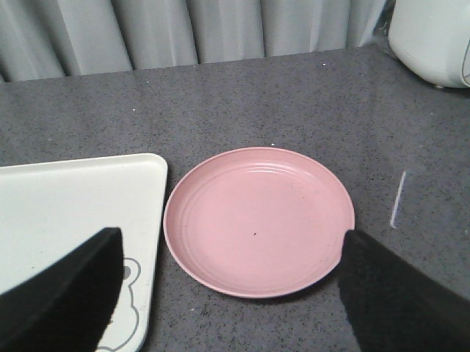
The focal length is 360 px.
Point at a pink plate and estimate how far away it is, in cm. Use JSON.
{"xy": [257, 221], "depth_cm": 40.5}
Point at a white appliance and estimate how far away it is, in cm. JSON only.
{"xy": [429, 37], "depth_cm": 53.2}
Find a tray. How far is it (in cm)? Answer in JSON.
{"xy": [74, 199], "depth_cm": 45.3}
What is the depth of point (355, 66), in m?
0.655
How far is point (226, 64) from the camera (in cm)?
70.5
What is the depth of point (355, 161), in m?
0.473
